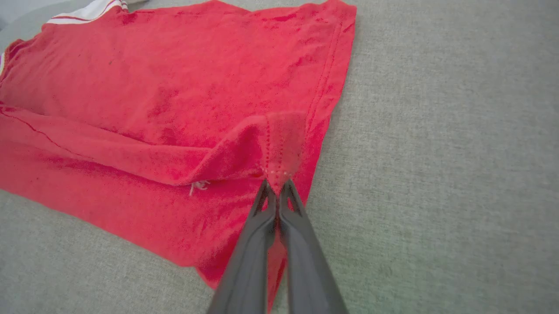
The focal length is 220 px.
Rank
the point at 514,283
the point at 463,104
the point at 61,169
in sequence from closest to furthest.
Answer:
1. the point at 514,283
2. the point at 463,104
3. the point at 61,169

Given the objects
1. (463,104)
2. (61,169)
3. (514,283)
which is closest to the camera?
(514,283)

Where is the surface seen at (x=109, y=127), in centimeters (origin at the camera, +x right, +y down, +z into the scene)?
(-14.7, -4.0, 18.1)

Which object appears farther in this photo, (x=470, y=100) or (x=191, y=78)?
(x=191, y=78)

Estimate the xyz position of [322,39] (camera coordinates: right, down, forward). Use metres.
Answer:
(0.034, -0.110, 0.174)

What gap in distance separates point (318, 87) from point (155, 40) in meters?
0.18

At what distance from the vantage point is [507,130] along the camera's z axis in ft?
0.41

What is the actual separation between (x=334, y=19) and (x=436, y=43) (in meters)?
0.08

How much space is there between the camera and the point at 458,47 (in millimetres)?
159

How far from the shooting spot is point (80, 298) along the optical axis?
0.14 m

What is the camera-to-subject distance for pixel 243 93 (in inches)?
6.56

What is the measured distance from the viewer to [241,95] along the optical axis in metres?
0.17

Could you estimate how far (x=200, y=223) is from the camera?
134mm

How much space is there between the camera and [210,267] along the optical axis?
122mm

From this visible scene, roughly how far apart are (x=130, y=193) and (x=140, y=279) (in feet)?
0.20

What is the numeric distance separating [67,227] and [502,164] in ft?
0.98

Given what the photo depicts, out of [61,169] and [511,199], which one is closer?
[511,199]

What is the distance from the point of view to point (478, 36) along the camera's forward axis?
0.16 metres

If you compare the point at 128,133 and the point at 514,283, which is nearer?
the point at 514,283

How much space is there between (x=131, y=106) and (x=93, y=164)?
0.06 m

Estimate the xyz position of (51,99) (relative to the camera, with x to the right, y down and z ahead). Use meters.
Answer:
(-0.238, -0.077, 0.211)

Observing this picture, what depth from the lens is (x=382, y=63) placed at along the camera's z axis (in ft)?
0.54

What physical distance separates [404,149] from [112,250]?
20.3cm
